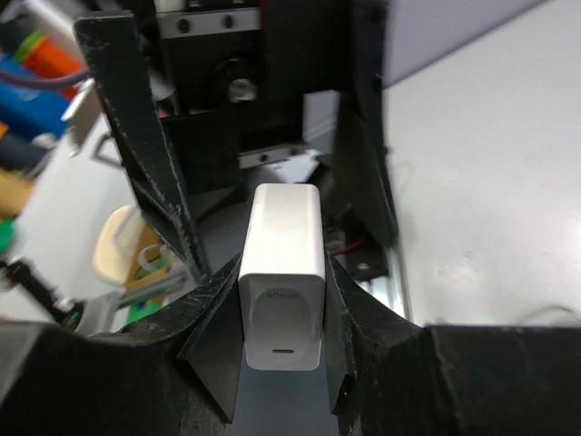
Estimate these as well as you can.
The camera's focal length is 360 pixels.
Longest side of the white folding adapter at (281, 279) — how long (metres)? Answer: 0.076 metres
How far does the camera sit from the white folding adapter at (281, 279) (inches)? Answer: 4.5 inches
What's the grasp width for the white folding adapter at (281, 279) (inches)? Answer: 1.1 inches
